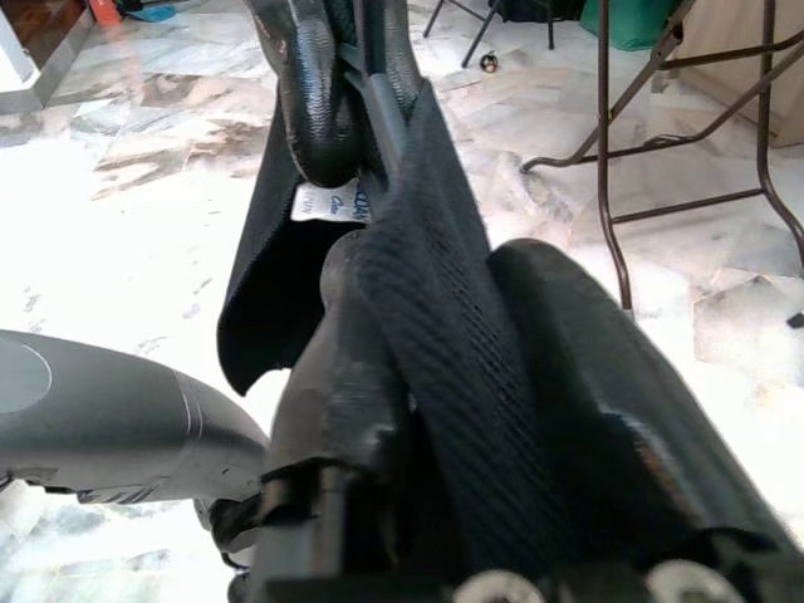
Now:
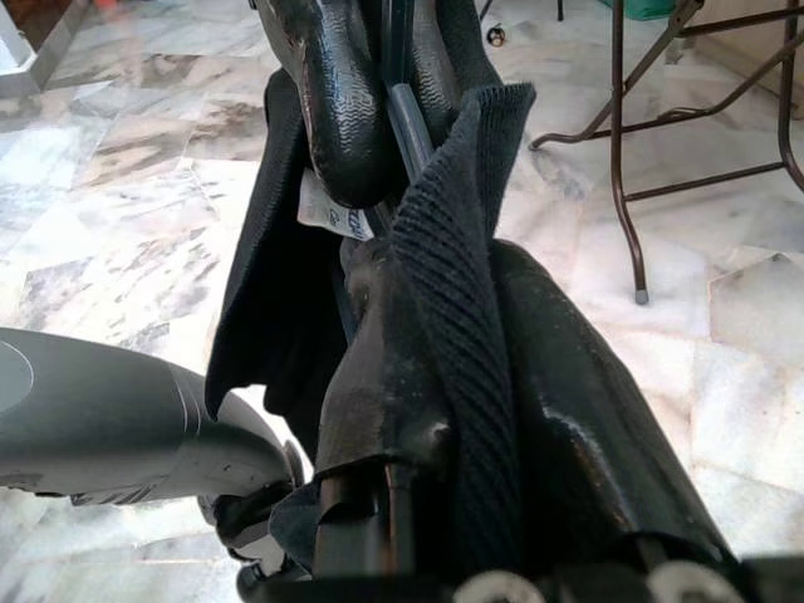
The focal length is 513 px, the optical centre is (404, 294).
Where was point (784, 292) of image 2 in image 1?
[764, 312]
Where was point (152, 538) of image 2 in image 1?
[144, 549]
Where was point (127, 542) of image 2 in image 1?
[119, 552]
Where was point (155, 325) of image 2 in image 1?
[151, 338]
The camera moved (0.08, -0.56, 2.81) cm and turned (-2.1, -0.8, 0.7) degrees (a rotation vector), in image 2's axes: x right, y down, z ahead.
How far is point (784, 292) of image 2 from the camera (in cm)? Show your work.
Same point in image 1: (764, 312)
Lens distortion: small
Corrected for the turn = (764, 312) rotated by (2.1, 0.8, -0.7) degrees = (775, 289)
Shift in x = 775 - 784 = -9 px, too small to triangulate
Estimated depth ~ 109.2 cm
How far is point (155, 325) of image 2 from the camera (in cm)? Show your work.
Same point in image 1: (151, 338)
Lens distortion: small
Corrected for the turn = (151, 338) rotated by (2.1, 0.8, -0.7) degrees = (161, 322)
Shift in x = 161 - 155 = 6 px, too small to triangulate
Estimated depth ~ 121.0 cm
